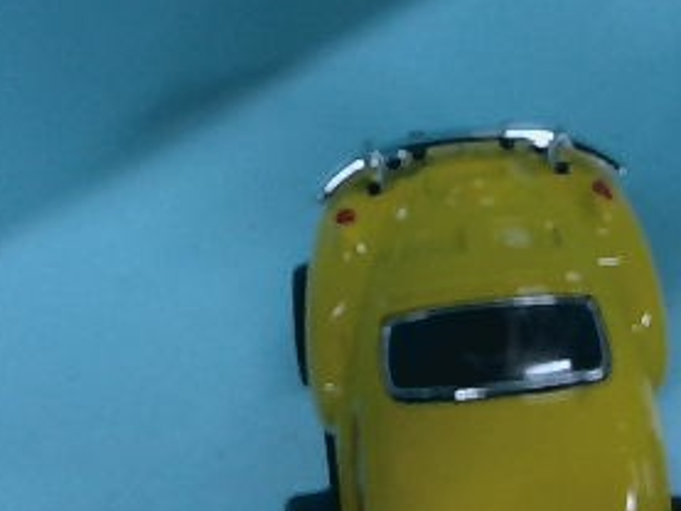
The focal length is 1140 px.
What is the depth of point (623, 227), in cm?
14.9
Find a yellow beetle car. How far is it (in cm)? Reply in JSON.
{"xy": [478, 296], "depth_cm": 13.9}
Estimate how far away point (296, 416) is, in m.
0.18
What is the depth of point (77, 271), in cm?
18.2
